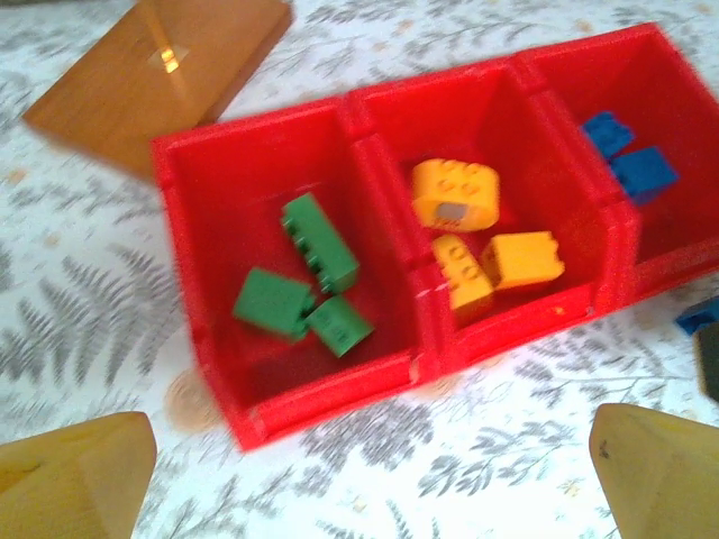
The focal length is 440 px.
- Would a line sliding down from the top of the photo reach the green lego at x=338, y=325 before the blue lego at x=643, y=171?
- no
- To centre the orange-brown board at x=116, y=100 in the frame, would a right or left pan of the camera help?
- left
- Suppose someone exchanges the positions of the green lego at x=338, y=325 and the blue lego at x=643, y=171; where would the blue lego at x=643, y=171 sit relative to the green lego at x=338, y=325 in the photo, left or right?
- left
- In the picture, if the green lego at x=338, y=325 slid a little to the left, would the sideways gap between the green lego at x=338, y=325 and the blue lego at x=643, y=171 widen?
- yes
